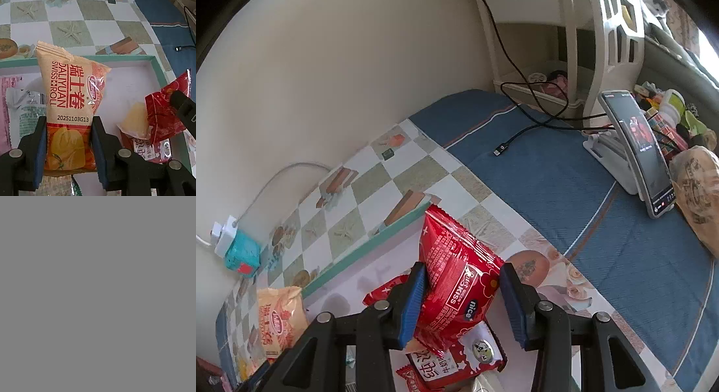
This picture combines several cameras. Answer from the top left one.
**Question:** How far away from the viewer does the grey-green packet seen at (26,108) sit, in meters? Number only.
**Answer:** 0.152

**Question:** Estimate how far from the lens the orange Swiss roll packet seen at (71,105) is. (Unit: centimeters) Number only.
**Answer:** 11.0

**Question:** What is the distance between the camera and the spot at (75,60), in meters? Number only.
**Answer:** 0.123

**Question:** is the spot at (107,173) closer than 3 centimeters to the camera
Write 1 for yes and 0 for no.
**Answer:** 0

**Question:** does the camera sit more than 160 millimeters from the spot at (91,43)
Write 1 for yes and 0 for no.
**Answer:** 1

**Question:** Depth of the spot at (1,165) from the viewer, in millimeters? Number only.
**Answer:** 63

